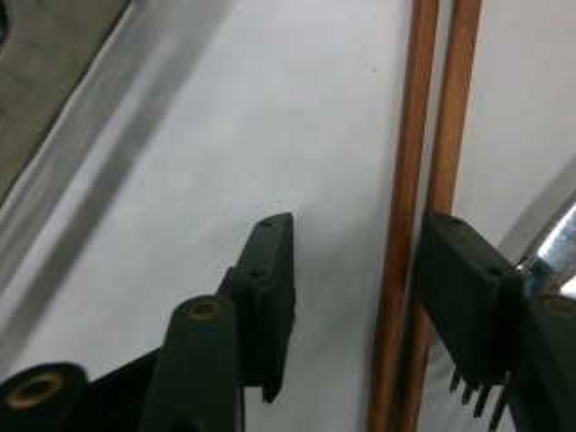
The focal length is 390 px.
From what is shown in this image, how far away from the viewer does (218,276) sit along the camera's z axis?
0.384ft

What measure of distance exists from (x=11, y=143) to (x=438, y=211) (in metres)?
0.114

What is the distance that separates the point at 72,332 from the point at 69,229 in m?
0.030

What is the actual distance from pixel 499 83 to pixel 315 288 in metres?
0.084

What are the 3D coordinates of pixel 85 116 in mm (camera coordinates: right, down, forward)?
(-58, -29, 118)

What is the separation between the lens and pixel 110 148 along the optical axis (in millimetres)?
118

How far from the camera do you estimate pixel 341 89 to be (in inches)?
4.54

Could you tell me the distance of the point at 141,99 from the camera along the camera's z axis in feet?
0.386

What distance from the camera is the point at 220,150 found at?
117 millimetres

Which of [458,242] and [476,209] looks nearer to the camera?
[458,242]

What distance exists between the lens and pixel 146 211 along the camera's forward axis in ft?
0.387

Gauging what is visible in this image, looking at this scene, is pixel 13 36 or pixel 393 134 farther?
pixel 393 134

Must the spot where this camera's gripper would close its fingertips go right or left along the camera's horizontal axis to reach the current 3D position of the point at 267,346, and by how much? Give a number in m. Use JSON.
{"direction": "left", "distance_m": 0.024}

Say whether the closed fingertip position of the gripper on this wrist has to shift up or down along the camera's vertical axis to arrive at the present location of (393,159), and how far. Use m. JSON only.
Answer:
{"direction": "up", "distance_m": 0.025}

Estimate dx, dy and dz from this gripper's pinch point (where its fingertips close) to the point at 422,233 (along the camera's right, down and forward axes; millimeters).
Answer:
(13, -3, -18)

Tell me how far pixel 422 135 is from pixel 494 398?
0.273 ft

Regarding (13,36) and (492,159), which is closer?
(13,36)

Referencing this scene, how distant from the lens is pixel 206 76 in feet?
0.384

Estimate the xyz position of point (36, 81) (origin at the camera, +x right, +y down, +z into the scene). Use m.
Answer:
(-0.061, -0.033, 0.101)

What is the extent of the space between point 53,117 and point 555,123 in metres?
0.147

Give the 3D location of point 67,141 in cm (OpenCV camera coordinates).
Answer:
(-6.3, -2.1, 11.8)

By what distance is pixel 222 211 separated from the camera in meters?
0.117

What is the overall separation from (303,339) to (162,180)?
62 millimetres

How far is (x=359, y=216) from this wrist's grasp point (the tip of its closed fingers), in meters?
0.008

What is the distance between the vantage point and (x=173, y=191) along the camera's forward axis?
0.386 feet
